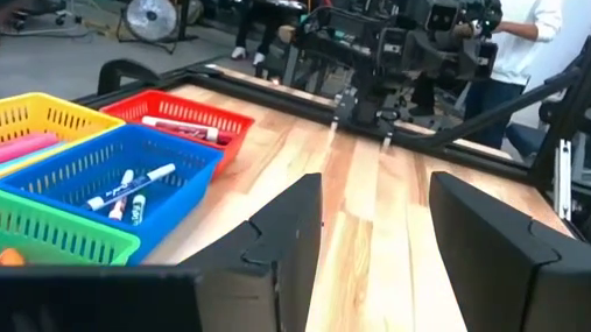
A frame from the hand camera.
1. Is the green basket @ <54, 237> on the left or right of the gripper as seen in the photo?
Left
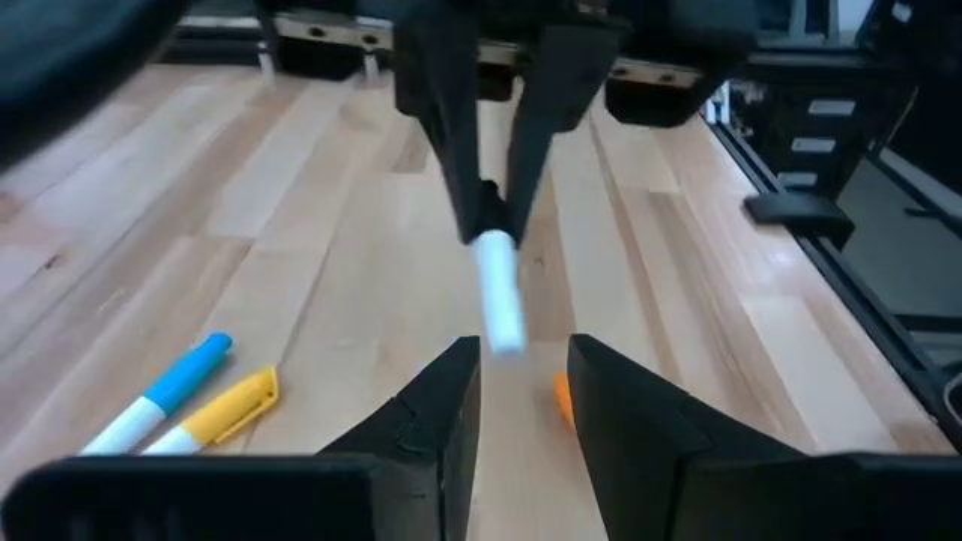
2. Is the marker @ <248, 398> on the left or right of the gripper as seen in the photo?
Left
